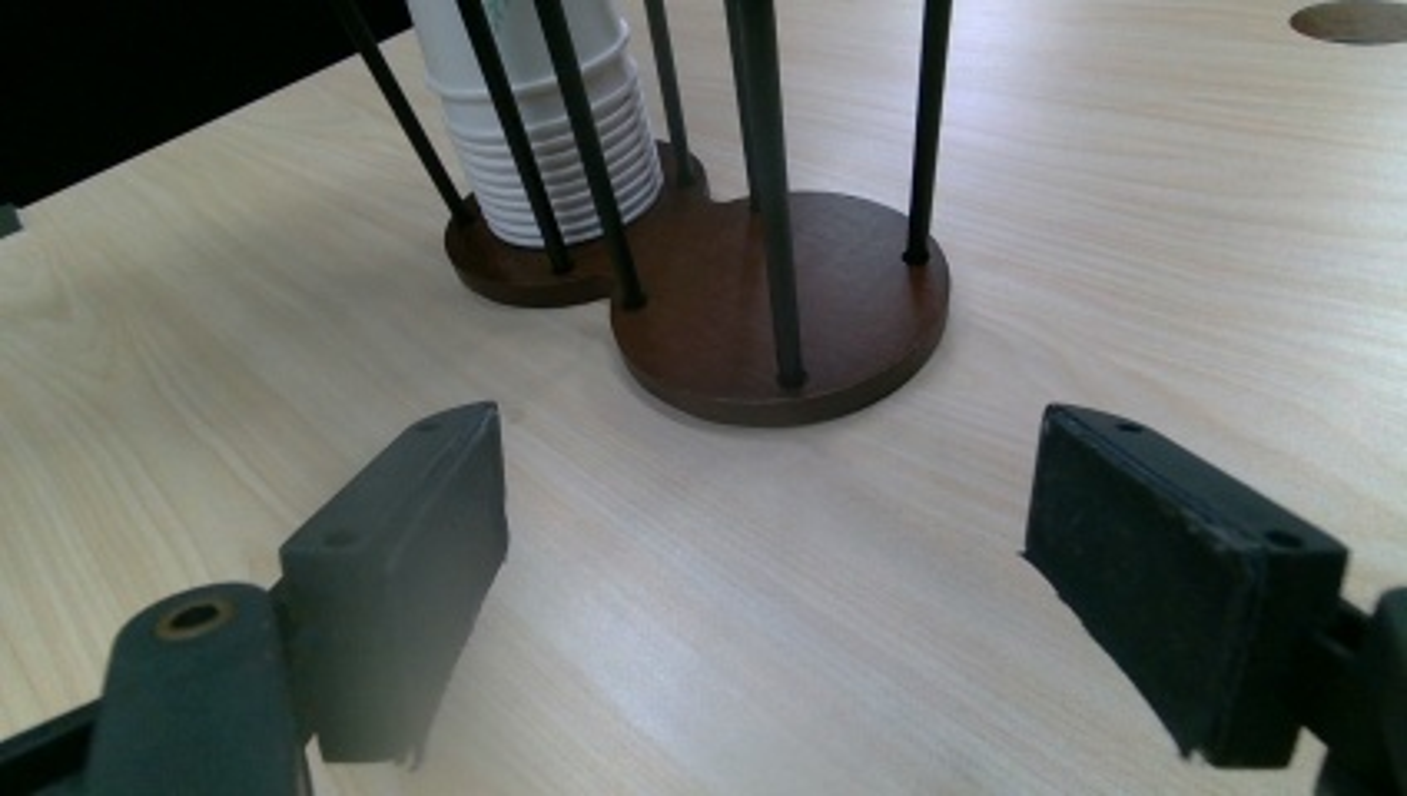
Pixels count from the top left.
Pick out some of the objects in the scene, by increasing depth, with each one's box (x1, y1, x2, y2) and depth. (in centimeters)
brown wooden cup holder: [338, 0, 949, 425], 17.7 cm
white paper cup: [408, 0, 664, 245], 24.2 cm

